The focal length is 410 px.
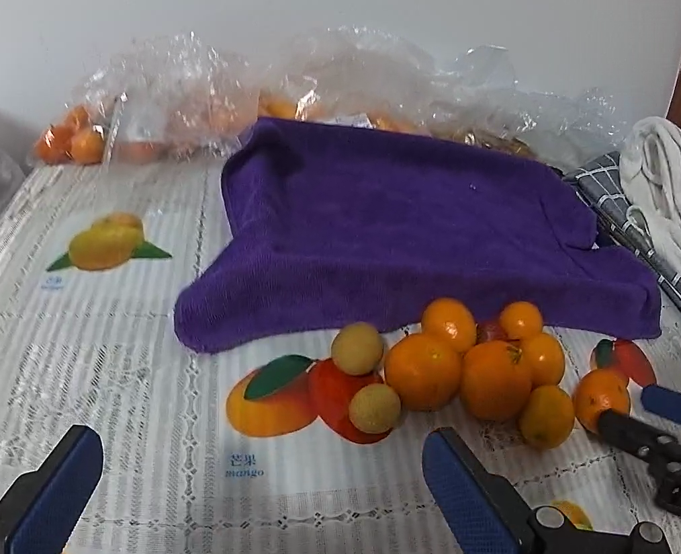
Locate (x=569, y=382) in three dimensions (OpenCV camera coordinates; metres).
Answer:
(0.157, 0.065, 0.242)

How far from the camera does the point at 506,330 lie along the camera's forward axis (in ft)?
0.784

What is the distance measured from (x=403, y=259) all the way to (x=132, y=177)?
23.6 centimetres

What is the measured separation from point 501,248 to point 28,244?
37.4 cm

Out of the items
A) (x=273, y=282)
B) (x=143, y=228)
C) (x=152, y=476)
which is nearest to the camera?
(x=152, y=476)

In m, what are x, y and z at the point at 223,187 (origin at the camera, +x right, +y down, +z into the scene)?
(-0.084, -0.067, 0.292)

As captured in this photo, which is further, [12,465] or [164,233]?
[164,233]

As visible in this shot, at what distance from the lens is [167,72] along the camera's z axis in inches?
13.02

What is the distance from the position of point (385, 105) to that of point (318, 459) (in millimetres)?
365

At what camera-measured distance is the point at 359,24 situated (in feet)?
1.380

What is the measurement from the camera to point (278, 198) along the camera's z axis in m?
0.284

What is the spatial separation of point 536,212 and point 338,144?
217 millimetres

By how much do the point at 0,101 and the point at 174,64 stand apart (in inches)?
11.48

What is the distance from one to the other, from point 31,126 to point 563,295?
0.619m

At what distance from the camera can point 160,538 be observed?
0.434ft

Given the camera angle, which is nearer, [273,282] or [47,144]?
[273,282]

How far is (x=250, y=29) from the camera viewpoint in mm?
404

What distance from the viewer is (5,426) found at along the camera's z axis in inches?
5.72

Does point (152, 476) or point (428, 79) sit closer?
point (152, 476)

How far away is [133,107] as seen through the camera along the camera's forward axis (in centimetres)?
32.0

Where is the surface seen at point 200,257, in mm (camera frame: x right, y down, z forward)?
(-92, -14, 262)

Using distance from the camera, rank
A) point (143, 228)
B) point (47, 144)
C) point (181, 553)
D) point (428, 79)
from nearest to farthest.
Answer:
point (181, 553)
point (143, 228)
point (47, 144)
point (428, 79)

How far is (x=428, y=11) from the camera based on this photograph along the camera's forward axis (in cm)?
42.4
